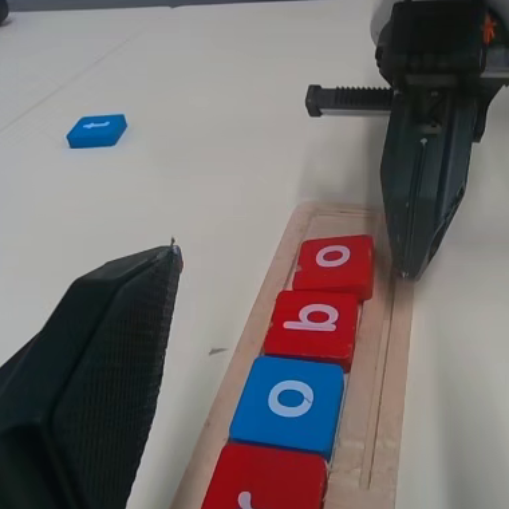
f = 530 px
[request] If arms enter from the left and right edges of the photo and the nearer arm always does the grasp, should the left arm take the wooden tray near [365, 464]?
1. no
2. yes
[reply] 1.
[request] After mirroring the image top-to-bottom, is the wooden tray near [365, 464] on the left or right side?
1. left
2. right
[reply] 2.
